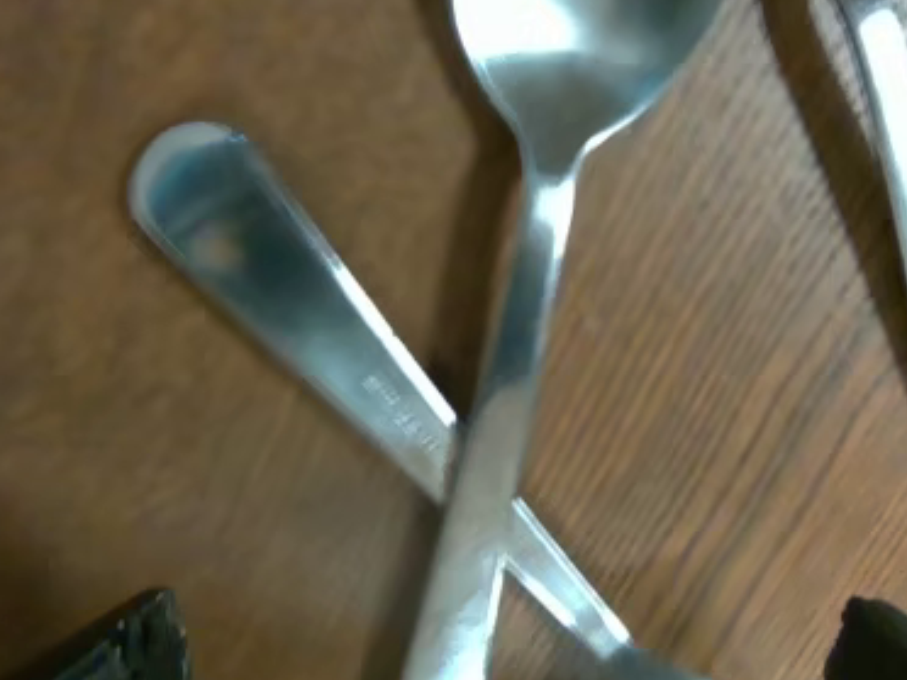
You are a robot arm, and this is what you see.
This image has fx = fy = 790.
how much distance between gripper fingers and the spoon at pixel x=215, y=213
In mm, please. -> The gap from the gripper tips to the spoon at pixel x=215, y=213 is around 72 mm.
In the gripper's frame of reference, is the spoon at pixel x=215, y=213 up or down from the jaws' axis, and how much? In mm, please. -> The up/down move of the end effector in its own frame that lines it up with the spoon at pixel x=215, y=213 is 40 mm up.
